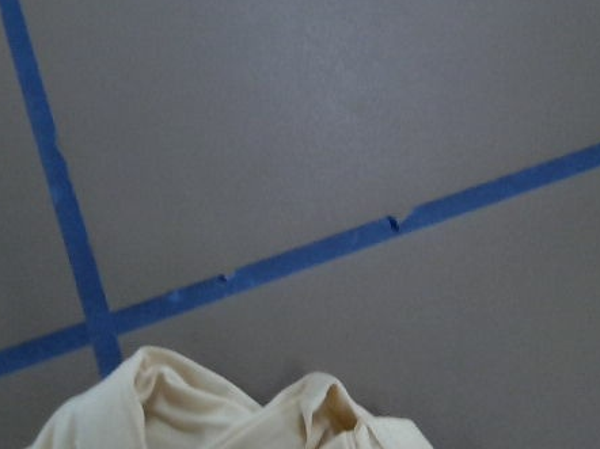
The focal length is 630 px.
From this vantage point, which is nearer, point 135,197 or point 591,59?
point 135,197

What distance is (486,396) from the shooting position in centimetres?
24.2

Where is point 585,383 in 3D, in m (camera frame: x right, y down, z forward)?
(0.112, 0.062, 0.244)

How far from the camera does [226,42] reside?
0.30m

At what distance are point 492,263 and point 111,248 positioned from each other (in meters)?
0.16

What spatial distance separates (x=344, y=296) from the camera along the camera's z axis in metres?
0.26

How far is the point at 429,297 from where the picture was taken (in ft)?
0.84

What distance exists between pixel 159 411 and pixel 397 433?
0.290ft

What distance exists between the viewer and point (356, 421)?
0.722 feet

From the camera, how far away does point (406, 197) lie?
0.888 feet

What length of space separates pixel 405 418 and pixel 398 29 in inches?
7.00

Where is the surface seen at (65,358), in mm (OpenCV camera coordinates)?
(-93, 53, 245)

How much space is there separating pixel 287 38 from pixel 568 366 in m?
0.19

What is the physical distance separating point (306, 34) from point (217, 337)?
0.485 feet

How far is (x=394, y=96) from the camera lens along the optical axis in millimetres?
288

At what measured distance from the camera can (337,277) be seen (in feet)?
0.85

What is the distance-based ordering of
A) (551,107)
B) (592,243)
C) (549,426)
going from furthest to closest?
(551,107) → (592,243) → (549,426)

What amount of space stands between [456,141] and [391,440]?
135mm

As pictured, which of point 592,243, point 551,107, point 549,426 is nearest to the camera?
point 549,426

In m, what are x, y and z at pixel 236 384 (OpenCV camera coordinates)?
(-0.025, 0.063, 0.242)

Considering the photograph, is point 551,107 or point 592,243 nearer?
point 592,243

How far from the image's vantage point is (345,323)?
25.1cm

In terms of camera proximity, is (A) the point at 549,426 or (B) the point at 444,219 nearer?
(A) the point at 549,426
